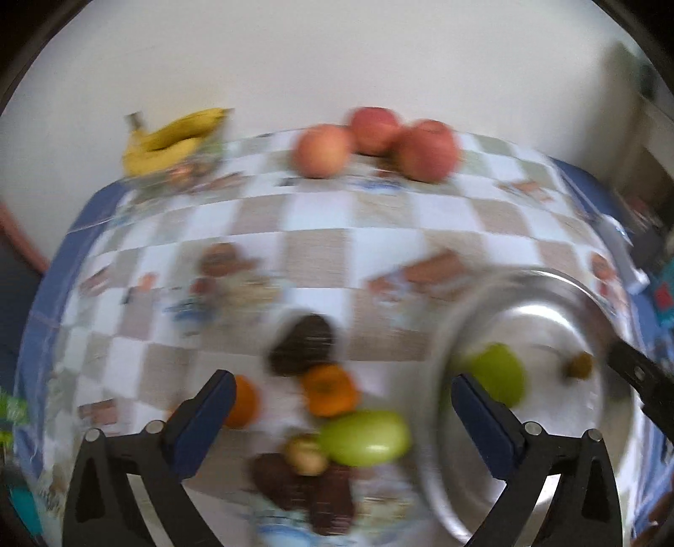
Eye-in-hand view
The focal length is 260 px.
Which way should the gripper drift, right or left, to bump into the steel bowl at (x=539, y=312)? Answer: Right.
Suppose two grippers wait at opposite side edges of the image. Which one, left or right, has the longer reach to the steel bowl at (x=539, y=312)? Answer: Left.
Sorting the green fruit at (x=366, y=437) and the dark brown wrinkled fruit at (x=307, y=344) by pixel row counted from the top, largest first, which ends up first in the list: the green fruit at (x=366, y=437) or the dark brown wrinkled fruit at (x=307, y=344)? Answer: The green fruit.
